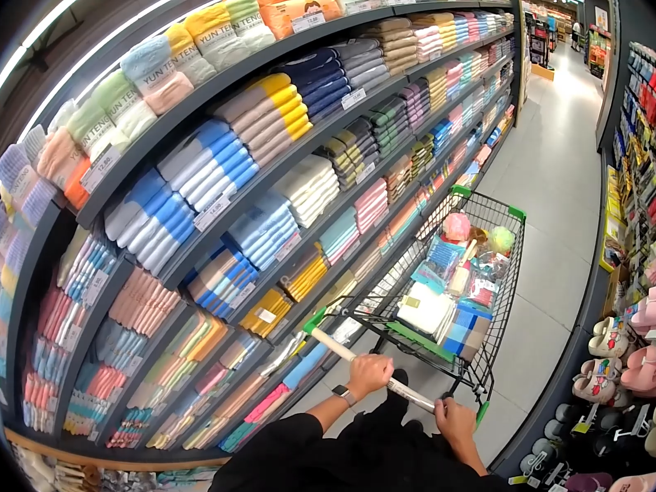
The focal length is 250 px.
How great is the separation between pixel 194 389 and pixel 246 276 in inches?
23.54

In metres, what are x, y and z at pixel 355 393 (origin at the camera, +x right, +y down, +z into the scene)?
(0.058, 0.336, 0.506)

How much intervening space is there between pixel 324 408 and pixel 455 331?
2.087 feet

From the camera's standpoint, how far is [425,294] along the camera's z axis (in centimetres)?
101.7

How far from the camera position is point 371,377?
51.3 cm

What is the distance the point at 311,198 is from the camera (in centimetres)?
80.9

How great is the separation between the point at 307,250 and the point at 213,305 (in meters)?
0.374

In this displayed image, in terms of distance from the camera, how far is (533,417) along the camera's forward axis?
2.604ft

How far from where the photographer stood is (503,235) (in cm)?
93.8

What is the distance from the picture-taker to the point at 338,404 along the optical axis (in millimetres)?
484

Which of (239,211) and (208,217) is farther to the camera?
(239,211)

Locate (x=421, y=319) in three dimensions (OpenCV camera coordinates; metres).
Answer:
(0.391, 0.310, 0.990)

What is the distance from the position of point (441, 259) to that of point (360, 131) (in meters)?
0.632

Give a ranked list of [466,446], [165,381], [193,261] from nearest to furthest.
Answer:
[466,446], [193,261], [165,381]

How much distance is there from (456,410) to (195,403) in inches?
43.08

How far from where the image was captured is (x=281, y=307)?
38.75 inches

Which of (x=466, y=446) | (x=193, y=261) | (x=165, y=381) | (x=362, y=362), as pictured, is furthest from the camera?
(x=165, y=381)

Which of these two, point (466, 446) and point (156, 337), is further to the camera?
point (156, 337)

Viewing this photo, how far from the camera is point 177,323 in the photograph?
24.81 inches

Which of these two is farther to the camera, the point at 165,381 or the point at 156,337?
the point at 165,381

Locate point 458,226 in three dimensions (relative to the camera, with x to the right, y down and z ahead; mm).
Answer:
(583, -92, 1031)

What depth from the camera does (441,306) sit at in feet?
3.255

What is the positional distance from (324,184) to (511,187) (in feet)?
6.358
